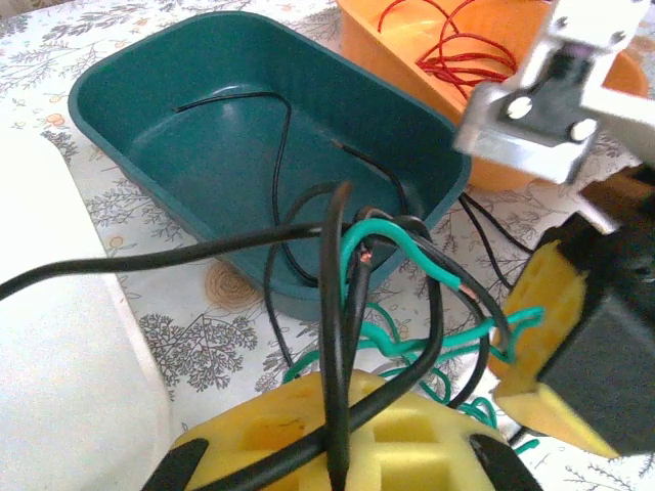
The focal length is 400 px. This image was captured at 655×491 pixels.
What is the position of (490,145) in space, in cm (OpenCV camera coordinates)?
(4.9, -3.1, 12.1)

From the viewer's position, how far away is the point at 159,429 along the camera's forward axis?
153 millimetres

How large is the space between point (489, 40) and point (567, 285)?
0.333 m

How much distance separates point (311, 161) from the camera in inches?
12.36

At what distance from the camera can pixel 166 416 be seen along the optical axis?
15.5cm

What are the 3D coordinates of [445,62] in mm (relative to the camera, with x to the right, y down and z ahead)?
(113, -180, 389)

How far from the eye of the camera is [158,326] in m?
0.241

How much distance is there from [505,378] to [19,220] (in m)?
0.302

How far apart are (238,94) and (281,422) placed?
32.5 cm

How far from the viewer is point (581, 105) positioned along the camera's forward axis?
11.1cm

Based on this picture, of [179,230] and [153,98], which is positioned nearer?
[179,230]

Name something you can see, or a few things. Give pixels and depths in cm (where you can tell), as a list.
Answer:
- black cable (280,153)
- red cable (461,55)
- teal tray (205,133): 32.3 cm

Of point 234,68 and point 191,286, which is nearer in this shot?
point 191,286

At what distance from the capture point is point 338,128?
32.0cm

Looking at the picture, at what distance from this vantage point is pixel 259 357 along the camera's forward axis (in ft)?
0.769

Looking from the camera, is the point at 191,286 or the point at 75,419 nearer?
the point at 75,419

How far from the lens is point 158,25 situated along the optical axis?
40.6 centimetres

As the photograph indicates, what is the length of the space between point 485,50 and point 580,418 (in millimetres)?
373
